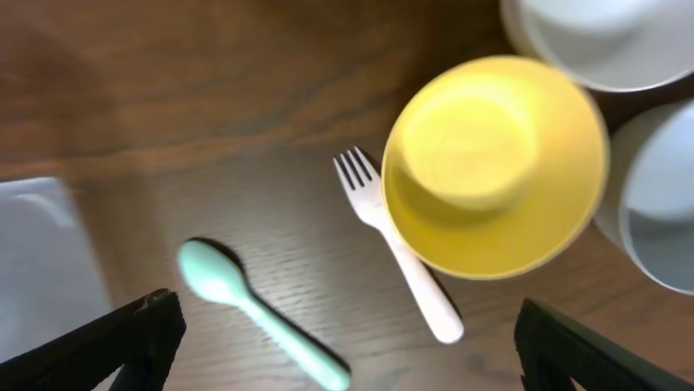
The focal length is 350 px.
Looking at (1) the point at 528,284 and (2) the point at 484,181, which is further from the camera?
(1) the point at 528,284

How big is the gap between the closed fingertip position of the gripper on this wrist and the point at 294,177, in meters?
0.146

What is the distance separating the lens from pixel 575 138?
0.193 m

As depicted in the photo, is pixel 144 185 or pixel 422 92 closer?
pixel 422 92

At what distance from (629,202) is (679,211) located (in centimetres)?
3.6

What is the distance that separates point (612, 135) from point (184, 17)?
10.85 inches

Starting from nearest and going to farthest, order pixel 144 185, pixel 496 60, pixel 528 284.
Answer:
pixel 496 60 < pixel 144 185 < pixel 528 284

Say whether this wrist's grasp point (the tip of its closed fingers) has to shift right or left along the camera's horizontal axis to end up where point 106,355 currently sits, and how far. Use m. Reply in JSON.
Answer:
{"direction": "left", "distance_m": 0.046}

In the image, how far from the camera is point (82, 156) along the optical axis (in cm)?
22.4

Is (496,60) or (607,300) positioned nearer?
(496,60)

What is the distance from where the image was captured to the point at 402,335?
260 mm

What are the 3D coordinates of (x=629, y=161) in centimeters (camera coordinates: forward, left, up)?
(19.1, -15.7, 1.8)

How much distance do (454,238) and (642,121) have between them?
0.417 feet

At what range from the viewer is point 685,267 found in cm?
22.1

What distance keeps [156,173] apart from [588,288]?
311 millimetres

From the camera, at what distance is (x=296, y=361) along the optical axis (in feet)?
0.860

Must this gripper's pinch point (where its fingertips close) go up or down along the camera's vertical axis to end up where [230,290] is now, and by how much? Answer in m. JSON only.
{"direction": "down", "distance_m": 0.031}

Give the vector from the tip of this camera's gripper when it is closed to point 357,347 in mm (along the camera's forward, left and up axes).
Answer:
(167, -10, -79)

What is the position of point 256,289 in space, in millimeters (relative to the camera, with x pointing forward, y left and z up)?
(248, 62, -67)

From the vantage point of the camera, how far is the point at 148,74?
212mm

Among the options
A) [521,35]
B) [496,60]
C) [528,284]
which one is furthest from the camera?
[528,284]

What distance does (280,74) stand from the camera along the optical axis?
0.214 metres

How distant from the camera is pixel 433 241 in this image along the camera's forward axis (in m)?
0.216

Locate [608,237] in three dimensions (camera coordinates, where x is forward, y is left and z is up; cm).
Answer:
(22.9, -17.4, -2.8)

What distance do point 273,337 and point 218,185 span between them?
0.117 metres

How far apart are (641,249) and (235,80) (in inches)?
11.38

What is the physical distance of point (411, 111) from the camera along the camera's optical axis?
197 millimetres
